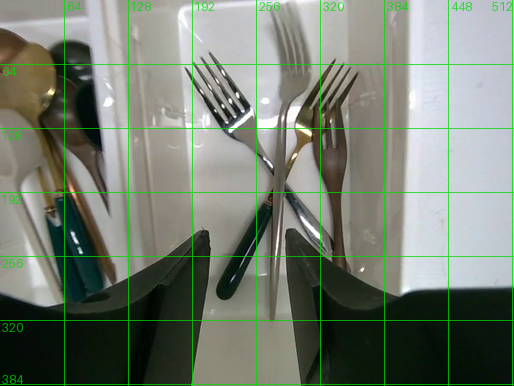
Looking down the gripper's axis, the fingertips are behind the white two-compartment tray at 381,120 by 0.060 m.
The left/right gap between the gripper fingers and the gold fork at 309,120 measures 0.042 m to the right.
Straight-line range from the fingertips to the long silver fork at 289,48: 0.146 m.
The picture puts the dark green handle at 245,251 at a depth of 0.238 m.
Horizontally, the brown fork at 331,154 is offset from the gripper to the right.
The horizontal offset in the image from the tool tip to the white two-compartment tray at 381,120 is 0.073 m to the right.
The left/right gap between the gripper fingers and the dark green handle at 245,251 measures 0.004 m to the left.
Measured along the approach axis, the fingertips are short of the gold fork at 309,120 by 0.103 m.
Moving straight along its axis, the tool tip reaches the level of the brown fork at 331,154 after 0.089 m.
